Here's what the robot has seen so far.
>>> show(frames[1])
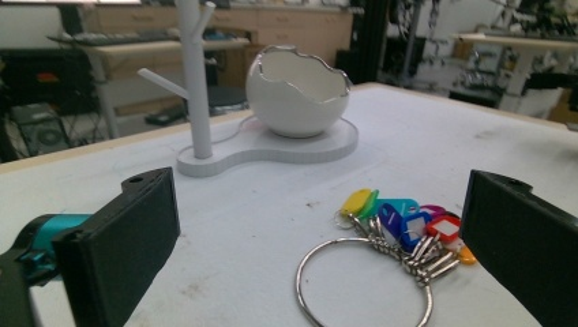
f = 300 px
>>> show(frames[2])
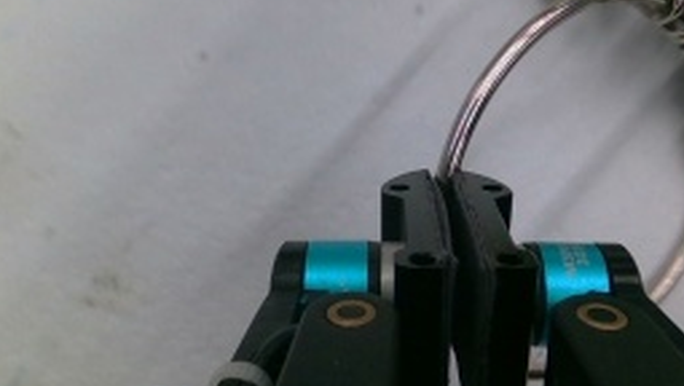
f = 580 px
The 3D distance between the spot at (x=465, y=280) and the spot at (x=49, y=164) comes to 11cm.
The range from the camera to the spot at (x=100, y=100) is 15cm.
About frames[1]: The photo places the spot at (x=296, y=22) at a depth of 267cm.
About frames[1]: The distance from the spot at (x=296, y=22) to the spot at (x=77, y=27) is 177cm.
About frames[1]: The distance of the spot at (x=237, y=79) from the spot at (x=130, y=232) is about 250cm.
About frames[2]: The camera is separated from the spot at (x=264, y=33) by 15cm.
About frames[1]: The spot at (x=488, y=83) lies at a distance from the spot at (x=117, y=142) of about 430cm.
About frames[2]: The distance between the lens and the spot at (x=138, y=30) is 15cm.
